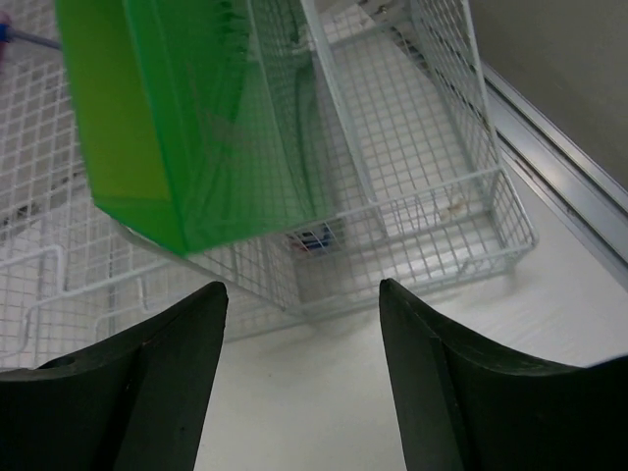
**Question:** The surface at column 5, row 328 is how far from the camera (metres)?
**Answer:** 0.448m.

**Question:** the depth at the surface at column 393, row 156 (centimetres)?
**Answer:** 37.9cm.

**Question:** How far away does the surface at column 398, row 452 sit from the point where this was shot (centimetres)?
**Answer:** 29.9cm.

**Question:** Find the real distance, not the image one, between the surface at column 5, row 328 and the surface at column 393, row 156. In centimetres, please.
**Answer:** 48.2cm.

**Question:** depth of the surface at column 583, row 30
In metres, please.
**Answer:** 0.298m.

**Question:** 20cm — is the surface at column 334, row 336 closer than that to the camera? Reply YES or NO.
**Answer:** NO.

